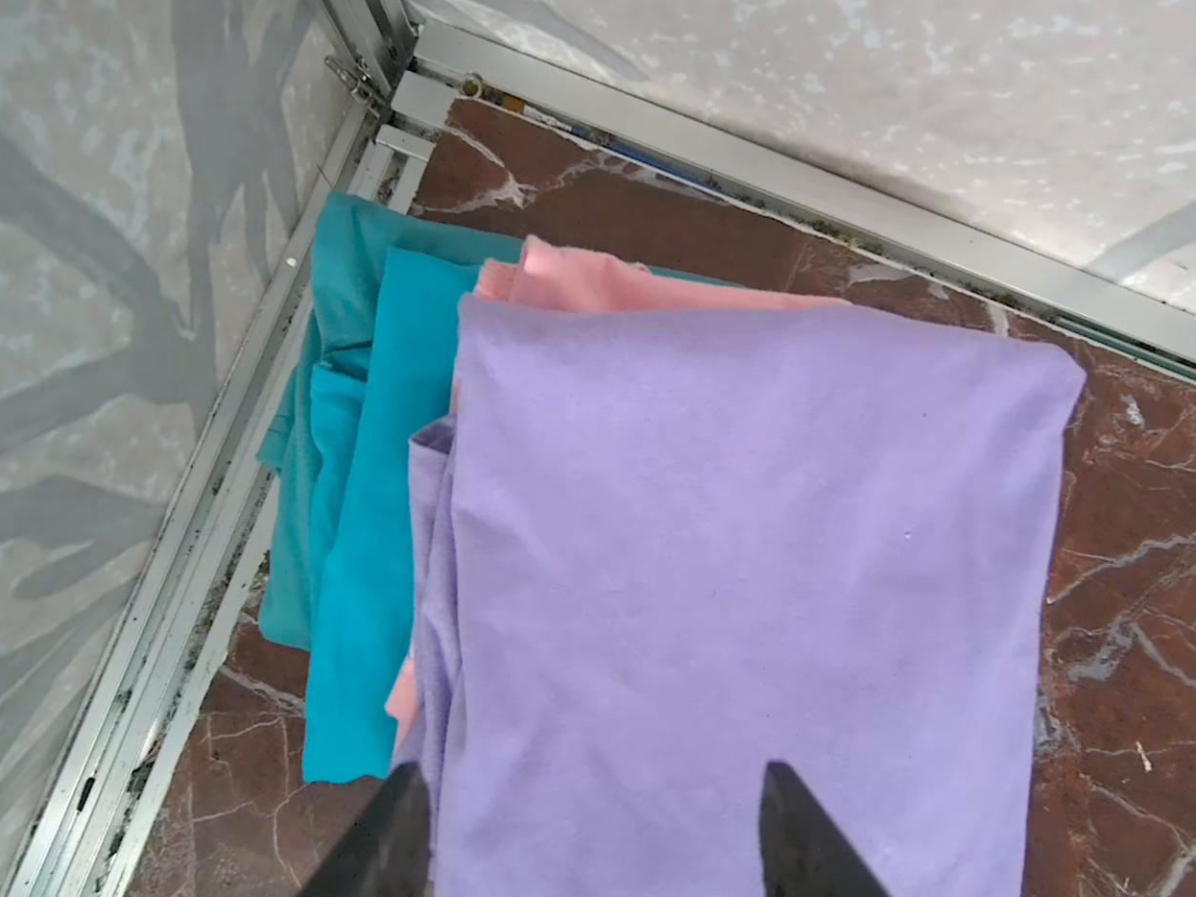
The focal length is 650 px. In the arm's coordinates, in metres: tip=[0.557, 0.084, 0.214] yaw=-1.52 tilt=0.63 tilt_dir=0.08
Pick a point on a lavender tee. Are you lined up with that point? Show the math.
Lavender tee: at (742, 578)
Where the gripper would land, going straight down: (593, 660)
Gap right in the picture ≈ 0.051 m
Gap up in the picture ≈ 0.024 m
Picture right, in the arm's axes = (cos(yaw), sin(yaw)) = (cos(-1.52), sin(-1.52)) = (0.051, -0.999)
Picture up, in the arm's axes = (-sin(yaw), cos(yaw)) = (0.999, 0.051)
Move = gap right × picture right + gap up × picture up = 0.051 × (0.051, -0.999) + 0.024 × (0.999, 0.051) = (0.027, -0.050) m
Target = tip + move = (0.557, 0.084) + (0.027, -0.050) = (0.584, 0.034) m
Distance to move = √(0.027² + (-0.050)²) = 0.057 m
Lined up (within 0.02 m)? 0.057 ≥ 0.02, so no
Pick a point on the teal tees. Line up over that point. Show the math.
Teal tees: at (363, 499)
Where the gripper would land, going straight down: (593, 660)
Gap right in the picture ≈ -0.085 m
Gap up in the picture ≈ 0.051 m
Picture right, in the arm's axes = (cos(yaw), sin(yaw)) = (cos(-1.52), sin(-1.52)) = (0.051, -0.999)
Picture up, in the arm's axes = (-sin(yaw), cos(yaw)) = (0.999, 0.051)
Move = gap right × picture right + gap up × picture up = -0.085 × (0.051, -0.999) + 0.051 × (0.999, 0.051) = (0.047, 0.088) m
Target = tip + move = (0.557, 0.084) + (0.047, 0.088) = (0.604, 0.172) m
Distance to move = √(0.047² + 0.088²) = 0.100 m
Already lined up (within 0.02 m)? 0.100 ≥ 0.02, so no
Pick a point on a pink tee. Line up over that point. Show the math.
Pink tee: at (574, 278)
Where the gripper would land, going straight down: (593, 660)
Gap right in the picture ≈ -0.007 m
Gap up in the picture ≈ 0.127 m
Picture right, in the arm's axes = (cos(yaw), sin(yaw)) = (cos(-1.52), sin(-1.52)) = (0.051, -0.999)
Picture up, in the arm's axes = (-sin(yaw), cos(yaw)) = (0.999, 0.051)
Move = gap right × picture right + gap up × picture up = -0.007 × (0.051, -0.999) + 0.127 × (0.999, 0.051) = (0.127, 0.013) m
Target = tip + move = (0.557, 0.084) + (0.127, 0.013) = (0.684, 0.097) m
Distance to move = √(0.127² + 0.013²) = 0.128 m
Already lined up (within 0.02 m)? 0.128 ≥ 0.02, so no
